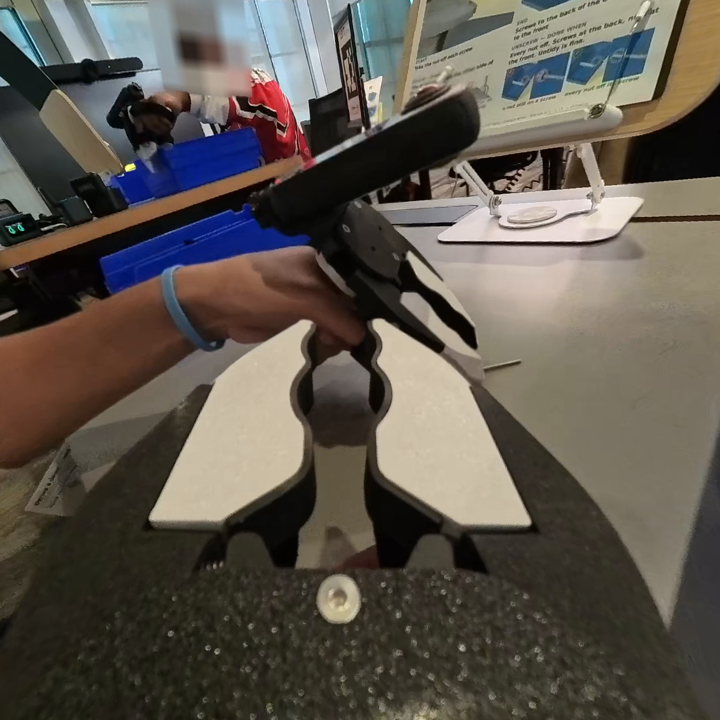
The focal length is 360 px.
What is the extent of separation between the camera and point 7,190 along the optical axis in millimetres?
3449

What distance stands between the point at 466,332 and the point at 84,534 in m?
0.252

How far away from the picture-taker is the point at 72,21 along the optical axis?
3371mm

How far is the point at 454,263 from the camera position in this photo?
18.13 inches

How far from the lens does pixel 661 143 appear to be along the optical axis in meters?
1.217

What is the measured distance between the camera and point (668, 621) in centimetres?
13.6

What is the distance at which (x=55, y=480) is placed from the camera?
0.679 m

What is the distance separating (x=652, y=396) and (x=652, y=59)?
0.302 m

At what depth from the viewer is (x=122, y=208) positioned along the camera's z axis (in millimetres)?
825

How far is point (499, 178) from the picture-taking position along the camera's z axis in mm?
2704

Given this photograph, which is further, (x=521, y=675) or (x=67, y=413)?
(x=67, y=413)

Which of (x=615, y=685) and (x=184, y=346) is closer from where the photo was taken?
(x=615, y=685)

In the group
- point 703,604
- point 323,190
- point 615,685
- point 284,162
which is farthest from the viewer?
point 284,162

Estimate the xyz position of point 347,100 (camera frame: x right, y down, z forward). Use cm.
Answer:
(-5.1, -97.7, 131.6)

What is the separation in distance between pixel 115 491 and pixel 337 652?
0.049 metres

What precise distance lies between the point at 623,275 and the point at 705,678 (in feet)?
1.022

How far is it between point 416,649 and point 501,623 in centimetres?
1.2

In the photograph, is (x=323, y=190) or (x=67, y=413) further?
(x=67, y=413)

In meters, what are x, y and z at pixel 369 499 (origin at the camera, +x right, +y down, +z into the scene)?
(0.002, 0.029, 0.077)

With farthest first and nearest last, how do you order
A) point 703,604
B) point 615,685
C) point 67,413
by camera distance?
point 67,413 → point 703,604 → point 615,685

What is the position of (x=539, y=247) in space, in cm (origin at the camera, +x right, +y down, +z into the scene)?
(21.5, -13.8, 44.1)

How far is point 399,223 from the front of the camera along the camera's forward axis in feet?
2.261

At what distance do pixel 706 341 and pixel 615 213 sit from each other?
288mm
